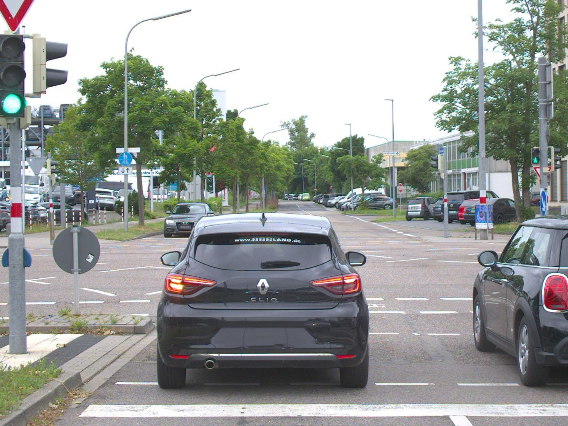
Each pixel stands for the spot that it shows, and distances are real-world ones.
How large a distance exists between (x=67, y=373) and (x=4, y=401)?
5.77 ft

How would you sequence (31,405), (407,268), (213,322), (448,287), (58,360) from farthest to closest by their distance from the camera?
(407,268) → (448,287) → (58,360) → (213,322) → (31,405)

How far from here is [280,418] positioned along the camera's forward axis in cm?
867

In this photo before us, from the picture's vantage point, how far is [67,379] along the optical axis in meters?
9.68

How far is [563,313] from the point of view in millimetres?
9498

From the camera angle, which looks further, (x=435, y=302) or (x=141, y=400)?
(x=435, y=302)

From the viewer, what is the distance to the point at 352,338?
9.14 m

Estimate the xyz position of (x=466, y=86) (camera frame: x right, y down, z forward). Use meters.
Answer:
(8.26, -5.70, 55.05)

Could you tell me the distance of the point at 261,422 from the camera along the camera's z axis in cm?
841

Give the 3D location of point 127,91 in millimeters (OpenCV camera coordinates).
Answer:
(-7248, -5632, 56659)

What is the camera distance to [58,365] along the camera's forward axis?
37.4 feet

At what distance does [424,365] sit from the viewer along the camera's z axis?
11544 mm

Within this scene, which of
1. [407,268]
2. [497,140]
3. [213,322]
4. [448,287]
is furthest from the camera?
[497,140]

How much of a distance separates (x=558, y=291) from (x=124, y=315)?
23.0ft

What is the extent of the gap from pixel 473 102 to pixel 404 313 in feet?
134

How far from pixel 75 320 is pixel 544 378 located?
685cm

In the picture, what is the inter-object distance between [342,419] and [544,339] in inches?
78.3

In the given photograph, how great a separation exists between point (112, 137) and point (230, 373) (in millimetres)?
46396

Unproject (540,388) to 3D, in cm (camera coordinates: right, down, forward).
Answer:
(206, 140, 973)

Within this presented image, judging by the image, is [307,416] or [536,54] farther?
[536,54]

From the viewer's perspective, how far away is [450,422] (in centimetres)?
836

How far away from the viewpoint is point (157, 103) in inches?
2081

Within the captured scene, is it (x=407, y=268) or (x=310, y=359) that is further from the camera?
(x=407, y=268)
